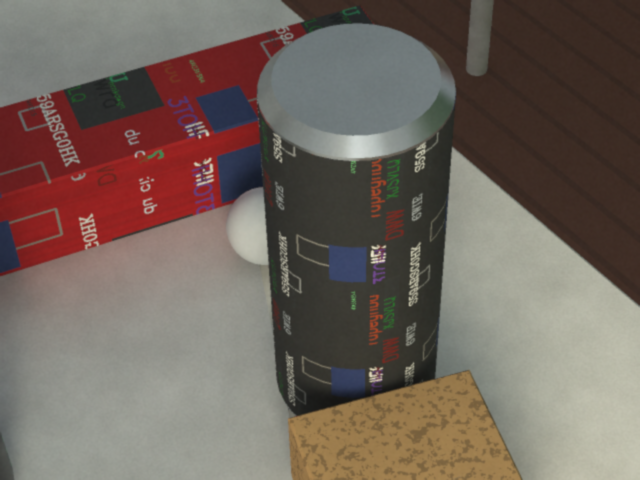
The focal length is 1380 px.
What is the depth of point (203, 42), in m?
0.586
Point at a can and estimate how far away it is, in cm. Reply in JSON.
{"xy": [355, 210], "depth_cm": 36.4}
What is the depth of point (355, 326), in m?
0.401
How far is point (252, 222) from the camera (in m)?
0.480
